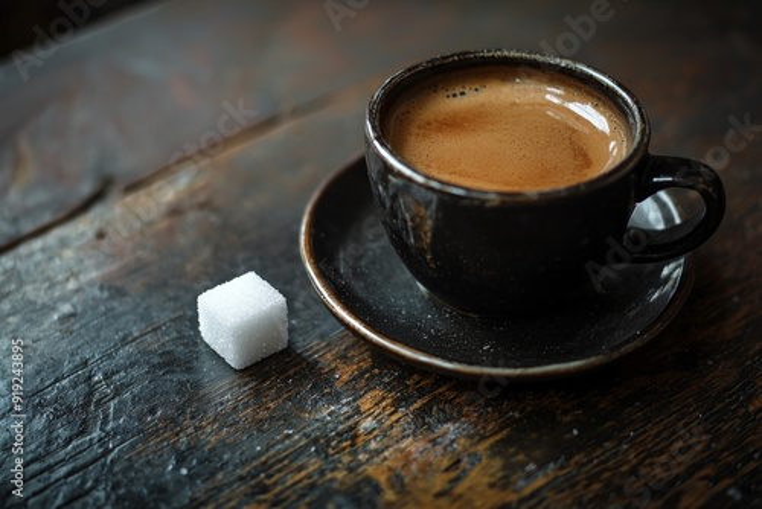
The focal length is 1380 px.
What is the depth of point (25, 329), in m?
0.365
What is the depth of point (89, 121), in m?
0.453
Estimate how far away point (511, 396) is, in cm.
33.9
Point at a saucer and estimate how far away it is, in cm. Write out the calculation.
Location: (471, 339)
Opposite edges: (307, 268), (663, 326)
Size in the image = √((663 − 307)² + (326 − 268)²) = 361 px
Real size ≈ 9.2 cm
Depth = focal length × real size ÷ size in the image = 1380 × 9.2 ÷ 361 = 35.2 cm
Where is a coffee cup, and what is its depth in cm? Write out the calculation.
Location: (520, 179)
Opposite edges: (368, 151), (721, 212)
Size in the image = √((721 − 368)² + (212 − 151)²) = 358 px
Real size ≈ 9.0 cm
Depth = focal length × real size ÷ size in the image = 1380 × 9.0 ÷ 358 = 34.7 cm
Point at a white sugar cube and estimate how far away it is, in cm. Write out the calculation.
Location: (244, 320)
Opposite edges: (198, 296), (287, 343)
Size in the image = √((287 − 198)² + (343 − 296)²) = 101 px
Real size ≈ 2.5 cm
Depth = focal length × real size ÷ size in the image = 1380 × 2.5 ÷ 101 = 34.2 cm
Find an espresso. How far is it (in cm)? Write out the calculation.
Location: (508, 130)
Opposite edges: (386, 127), (627, 136)
Size in the image = √((627 − 386)² + (136 − 127)²) = 241 px
Real size ≈ 6.3 cm
Depth = focal length × real size ÷ size in the image = 1380 × 6.3 ÷ 241 = 36.1 cm
